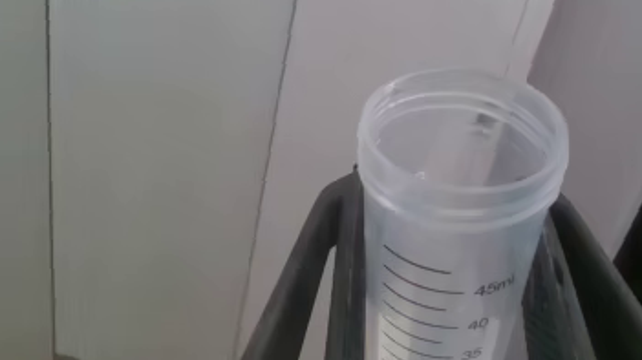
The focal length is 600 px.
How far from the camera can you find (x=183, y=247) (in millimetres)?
1151

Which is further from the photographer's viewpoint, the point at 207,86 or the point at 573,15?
the point at 207,86

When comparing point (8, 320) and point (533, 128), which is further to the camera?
point (8, 320)

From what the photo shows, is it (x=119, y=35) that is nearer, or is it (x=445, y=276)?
(x=445, y=276)

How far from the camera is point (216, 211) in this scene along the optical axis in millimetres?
1102

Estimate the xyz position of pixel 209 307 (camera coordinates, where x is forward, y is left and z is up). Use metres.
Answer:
(1.197, 0.218, -0.256)

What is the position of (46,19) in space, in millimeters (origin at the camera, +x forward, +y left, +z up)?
(1023, 434, 255)

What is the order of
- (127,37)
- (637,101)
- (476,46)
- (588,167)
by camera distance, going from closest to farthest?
(476,46)
(637,101)
(588,167)
(127,37)

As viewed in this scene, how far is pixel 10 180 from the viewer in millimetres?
1122

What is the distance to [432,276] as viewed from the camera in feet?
0.344

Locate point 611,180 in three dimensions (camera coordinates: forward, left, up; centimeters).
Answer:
(82.0, -42.2, 0.1)

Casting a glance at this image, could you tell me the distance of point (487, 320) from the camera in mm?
111

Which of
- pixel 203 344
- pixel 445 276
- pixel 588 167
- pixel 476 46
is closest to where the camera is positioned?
pixel 445 276

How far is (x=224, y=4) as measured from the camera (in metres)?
0.952

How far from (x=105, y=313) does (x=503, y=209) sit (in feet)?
4.208

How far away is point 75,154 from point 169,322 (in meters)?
0.377

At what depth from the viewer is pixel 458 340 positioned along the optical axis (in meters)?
0.114

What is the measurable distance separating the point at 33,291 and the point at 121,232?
24.2 centimetres

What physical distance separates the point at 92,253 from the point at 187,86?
41.1 centimetres

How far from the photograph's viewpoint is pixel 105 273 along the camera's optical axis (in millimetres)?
1214

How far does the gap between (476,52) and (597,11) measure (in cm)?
23.1

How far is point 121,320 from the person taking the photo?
1.257m

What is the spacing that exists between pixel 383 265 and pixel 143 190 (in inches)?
41.68
